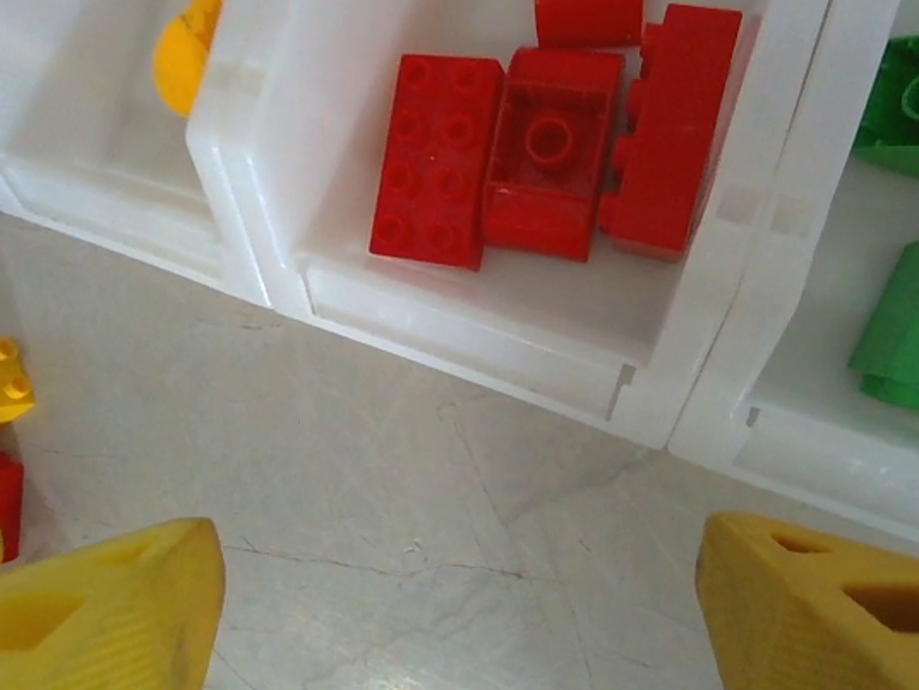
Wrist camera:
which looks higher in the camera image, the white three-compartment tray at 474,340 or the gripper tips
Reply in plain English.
In the camera image, the white three-compartment tray at 474,340 appears higher than the gripper tips.
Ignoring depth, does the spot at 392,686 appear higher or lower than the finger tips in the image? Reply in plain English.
In the image, the spot at 392,686 appears lower than the finger tips.
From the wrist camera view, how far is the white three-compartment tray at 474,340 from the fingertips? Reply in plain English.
Something like 89 mm.
